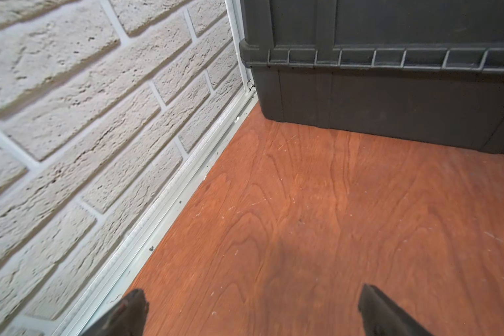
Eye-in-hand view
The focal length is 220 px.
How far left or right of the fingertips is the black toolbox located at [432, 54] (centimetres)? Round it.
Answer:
right: 16
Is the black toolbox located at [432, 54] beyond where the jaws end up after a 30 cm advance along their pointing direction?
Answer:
no
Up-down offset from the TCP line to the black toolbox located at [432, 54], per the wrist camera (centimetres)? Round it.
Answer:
up: 8
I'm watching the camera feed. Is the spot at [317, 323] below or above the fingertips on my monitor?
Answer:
below
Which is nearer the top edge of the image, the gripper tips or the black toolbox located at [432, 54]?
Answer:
the black toolbox located at [432, 54]
